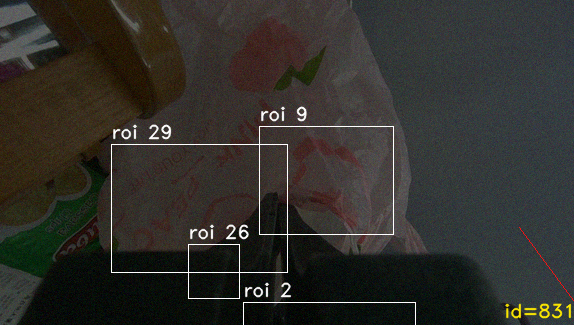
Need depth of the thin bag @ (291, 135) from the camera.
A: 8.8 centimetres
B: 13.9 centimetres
B
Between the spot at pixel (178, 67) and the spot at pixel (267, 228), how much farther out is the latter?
2.3 centimetres
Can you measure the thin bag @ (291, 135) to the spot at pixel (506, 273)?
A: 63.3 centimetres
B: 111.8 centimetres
A
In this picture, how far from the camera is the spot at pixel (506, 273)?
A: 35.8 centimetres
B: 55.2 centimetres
B
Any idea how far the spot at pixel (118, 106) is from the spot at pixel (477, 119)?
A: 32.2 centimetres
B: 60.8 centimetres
B
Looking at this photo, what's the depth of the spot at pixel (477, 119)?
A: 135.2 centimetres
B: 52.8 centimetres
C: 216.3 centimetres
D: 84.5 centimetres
B
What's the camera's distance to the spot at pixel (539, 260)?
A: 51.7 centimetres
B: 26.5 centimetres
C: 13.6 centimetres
A
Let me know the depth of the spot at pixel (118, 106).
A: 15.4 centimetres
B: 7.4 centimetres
B
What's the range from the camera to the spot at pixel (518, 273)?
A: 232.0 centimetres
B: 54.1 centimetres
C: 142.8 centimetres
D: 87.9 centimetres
B
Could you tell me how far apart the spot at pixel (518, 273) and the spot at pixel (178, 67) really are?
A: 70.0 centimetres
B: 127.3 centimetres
A
